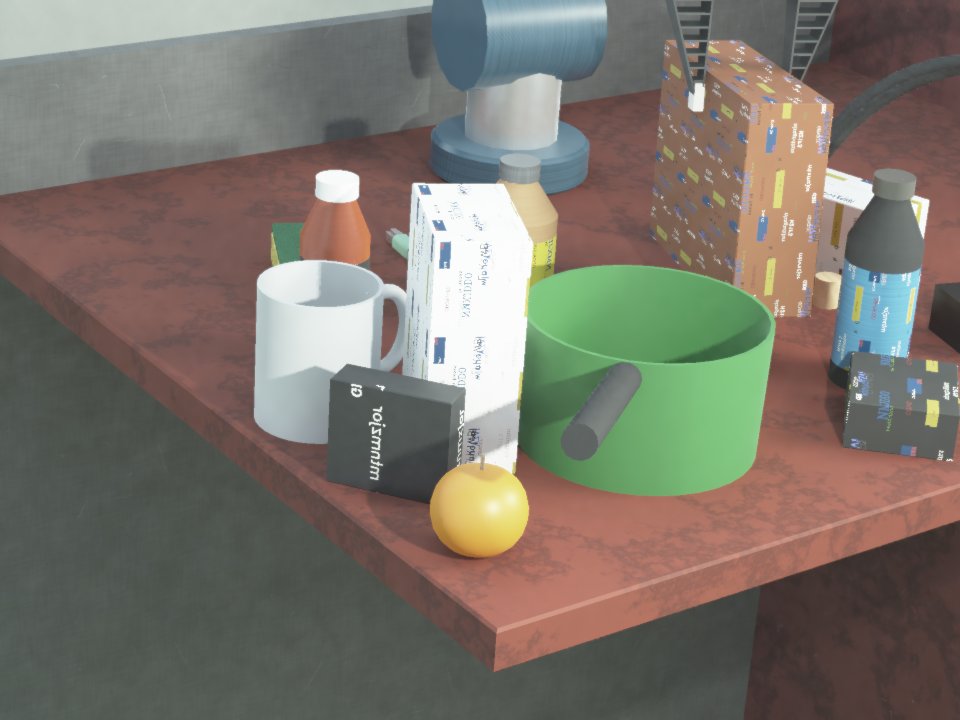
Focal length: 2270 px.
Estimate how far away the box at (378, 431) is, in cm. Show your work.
Physical span ~ 8.7 cm
Edges: (328, 421), (461, 449)
Span in the image = sqrt((461 - 328)**2 + (449 - 421)**2) = 136 px
Depth = focal length * physical span / span in the image = 2270 * 8.7 / 136 = 145.2 cm
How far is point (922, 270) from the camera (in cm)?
188.4
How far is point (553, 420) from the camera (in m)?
1.49
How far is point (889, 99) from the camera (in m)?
1.92
